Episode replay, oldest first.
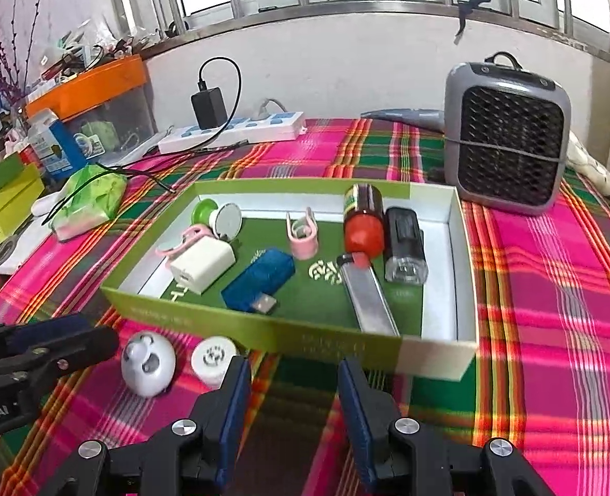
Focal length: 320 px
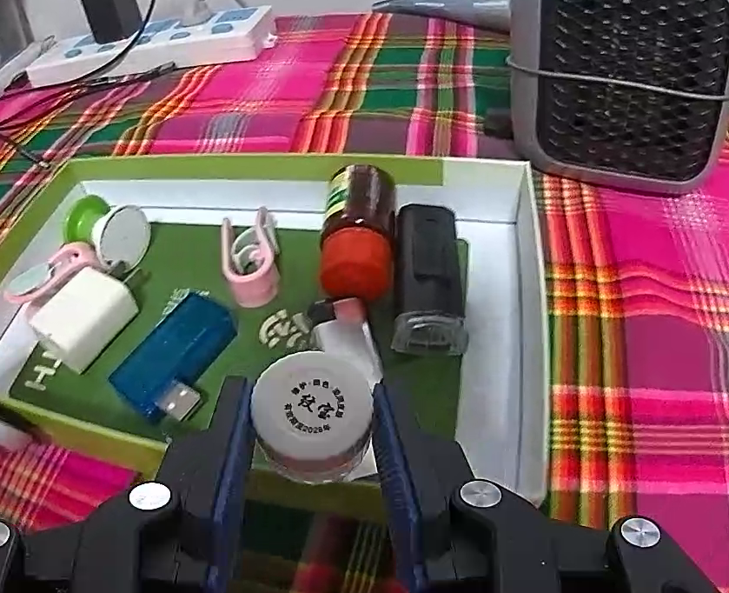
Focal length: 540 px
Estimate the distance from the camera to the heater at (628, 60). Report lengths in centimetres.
About 20.0 cm from the camera.
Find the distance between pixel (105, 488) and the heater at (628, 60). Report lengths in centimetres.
My estimate is 27.6 cm.
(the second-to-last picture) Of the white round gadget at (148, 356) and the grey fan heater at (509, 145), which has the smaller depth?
That's the white round gadget.
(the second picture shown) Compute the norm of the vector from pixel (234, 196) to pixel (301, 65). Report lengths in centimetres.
The distance is about 18.6 cm.
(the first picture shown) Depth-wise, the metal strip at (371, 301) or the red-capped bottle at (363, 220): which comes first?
The metal strip sits closer.
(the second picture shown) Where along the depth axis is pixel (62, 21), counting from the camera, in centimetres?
The camera is 57.8 cm from pixel (62, 21).
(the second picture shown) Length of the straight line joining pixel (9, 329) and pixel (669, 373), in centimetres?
About 29.5 cm apart.
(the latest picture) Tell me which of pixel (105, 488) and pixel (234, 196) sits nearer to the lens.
Pixel (105, 488).
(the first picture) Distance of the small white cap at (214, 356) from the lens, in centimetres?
The small white cap at (214, 356) sits about 15.9 cm away.
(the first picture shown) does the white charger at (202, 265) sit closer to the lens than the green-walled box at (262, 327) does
No
